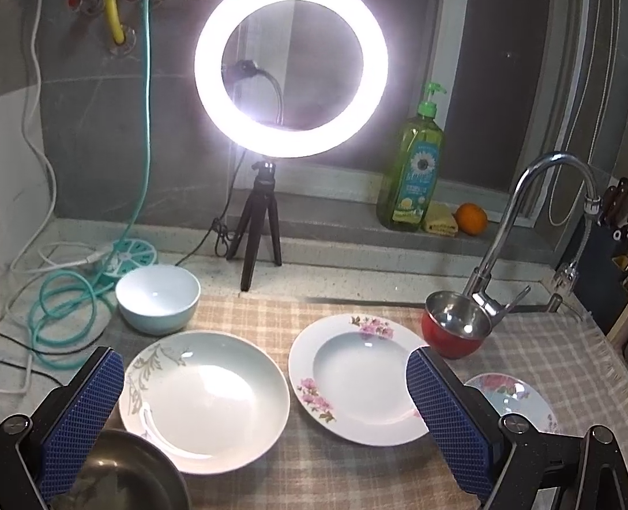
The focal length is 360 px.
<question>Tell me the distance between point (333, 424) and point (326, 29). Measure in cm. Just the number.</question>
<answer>63.5</answer>
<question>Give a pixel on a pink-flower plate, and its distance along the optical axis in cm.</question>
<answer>(358, 378), 42.6 cm</answer>
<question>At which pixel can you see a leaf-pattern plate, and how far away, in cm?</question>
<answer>(209, 401), 35.4 cm</answer>
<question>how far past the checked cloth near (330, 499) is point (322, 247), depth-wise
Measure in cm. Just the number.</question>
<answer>36.9</answer>
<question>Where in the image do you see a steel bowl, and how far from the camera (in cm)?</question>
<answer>(125, 505), 20.6 cm</answer>
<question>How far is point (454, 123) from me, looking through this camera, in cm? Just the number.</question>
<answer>71.1</answer>
